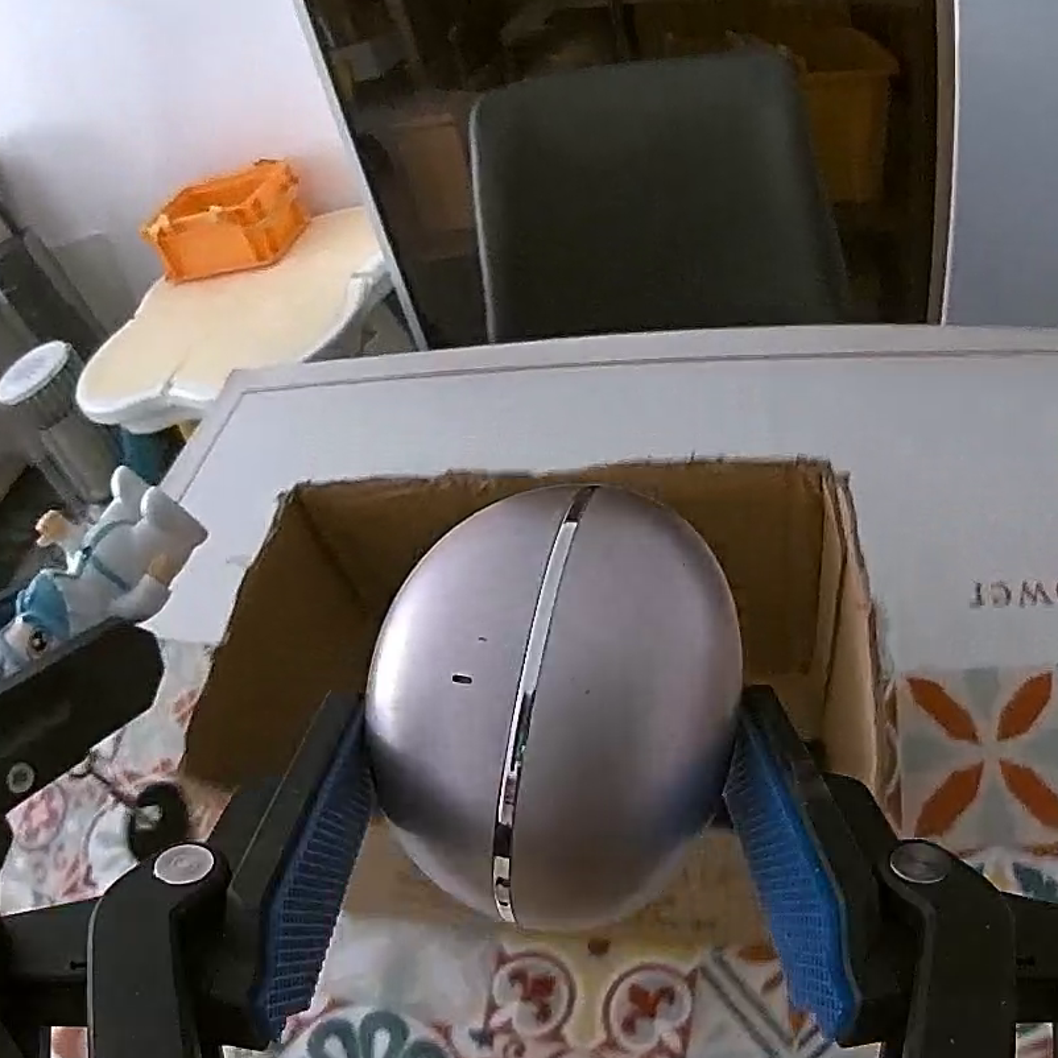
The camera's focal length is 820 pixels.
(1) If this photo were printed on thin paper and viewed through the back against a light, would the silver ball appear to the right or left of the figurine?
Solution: left
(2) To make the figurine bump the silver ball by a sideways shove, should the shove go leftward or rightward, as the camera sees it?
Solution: rightward
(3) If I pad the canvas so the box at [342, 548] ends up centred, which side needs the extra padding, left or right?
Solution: left
